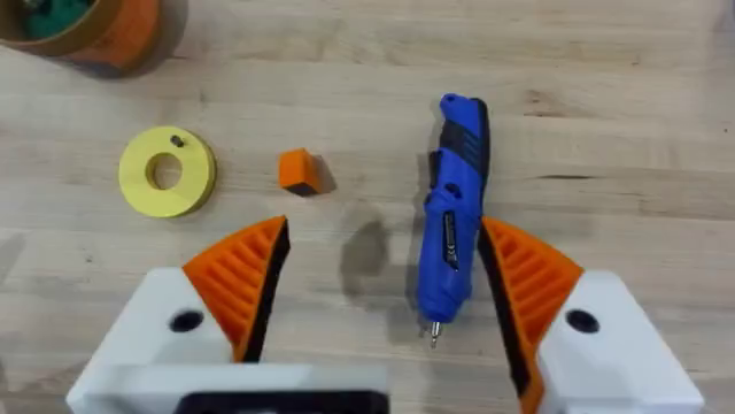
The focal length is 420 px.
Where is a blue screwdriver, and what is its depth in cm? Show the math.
Position in the image: (461, 159)
Edge pixels: (439, 334), (467, 98)
Size in the image = √((467 − 439)² + (334 − 98)²) = 238 px
Real size ≈ 22.5 cm
Depth = focal length × real size ÷ size in the image = 420 × 22.5 ÷ 238 = 39.7 cm
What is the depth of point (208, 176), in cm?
40.9
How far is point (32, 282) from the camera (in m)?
0.421
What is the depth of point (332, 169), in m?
0.423
